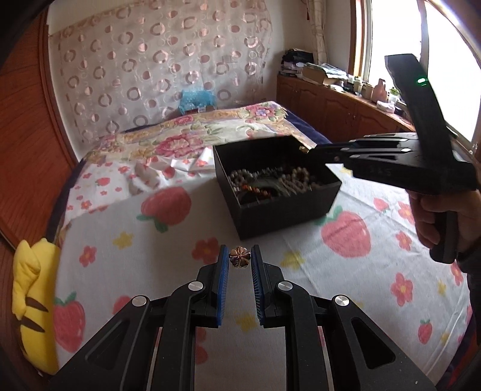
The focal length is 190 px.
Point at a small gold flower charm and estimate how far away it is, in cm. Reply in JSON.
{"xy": [239, 260], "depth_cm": 12.7}
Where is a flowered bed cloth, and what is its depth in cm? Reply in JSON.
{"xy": [150, 240], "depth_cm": 20.6}
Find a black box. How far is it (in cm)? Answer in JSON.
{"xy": [288, 210], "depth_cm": 19.0}
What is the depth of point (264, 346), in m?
0.13
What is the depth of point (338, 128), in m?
1.33
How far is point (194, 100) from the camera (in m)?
1.65
